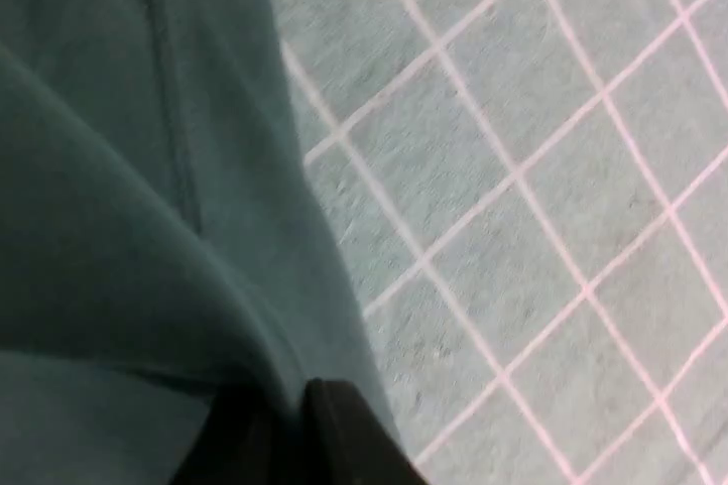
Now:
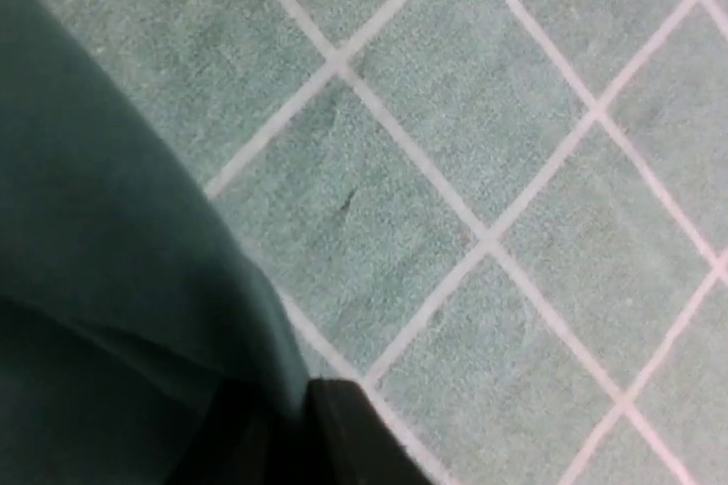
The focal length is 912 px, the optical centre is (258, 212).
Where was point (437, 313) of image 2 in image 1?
[490, 4]
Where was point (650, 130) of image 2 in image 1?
out of view
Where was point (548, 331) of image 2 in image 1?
[560, 31]
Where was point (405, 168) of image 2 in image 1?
out of view
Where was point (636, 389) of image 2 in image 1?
[613, 83]
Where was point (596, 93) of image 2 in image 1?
out of view
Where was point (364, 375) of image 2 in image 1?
[439, 34]
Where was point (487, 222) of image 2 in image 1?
out of view
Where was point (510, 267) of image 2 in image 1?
out of view
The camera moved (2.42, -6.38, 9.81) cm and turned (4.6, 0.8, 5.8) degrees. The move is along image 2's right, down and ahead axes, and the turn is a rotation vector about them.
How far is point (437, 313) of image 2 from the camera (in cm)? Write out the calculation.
Same point in image 1: (490, 4)
Lens distortion: small
With the camera's turn undone = (490, 4) rotated by (-4.6, -0.8, -5.8) degrees = (455, 59)
Disparity in y = 59 - 313 = -254 px
Pixels from centre = 59 - 212 = -153 px
Depth = (focal length × move down - pixels from centre × move ahead) / disparity = (912 × (-6.38) - (-153) × 9.81) / (-254) = (-5818.56 - (-1500.93)) / (-254) = -4317.63 / (-254) = 17.0 cm
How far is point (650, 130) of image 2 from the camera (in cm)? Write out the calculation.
Same point in image 1: out of view, so can't triangulate
Depth ≈ 19.1 cm
